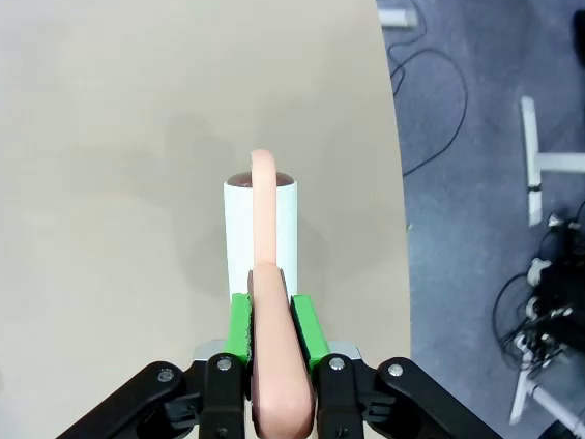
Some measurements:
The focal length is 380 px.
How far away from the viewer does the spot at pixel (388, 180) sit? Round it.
31 cm.
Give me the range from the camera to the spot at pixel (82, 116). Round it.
27 cm.
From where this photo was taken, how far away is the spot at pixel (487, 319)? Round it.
121 cm.
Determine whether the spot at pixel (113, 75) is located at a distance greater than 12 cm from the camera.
Yes.
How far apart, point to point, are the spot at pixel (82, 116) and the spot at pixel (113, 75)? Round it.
4 cm.
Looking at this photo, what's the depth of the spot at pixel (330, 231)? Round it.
31 cm.
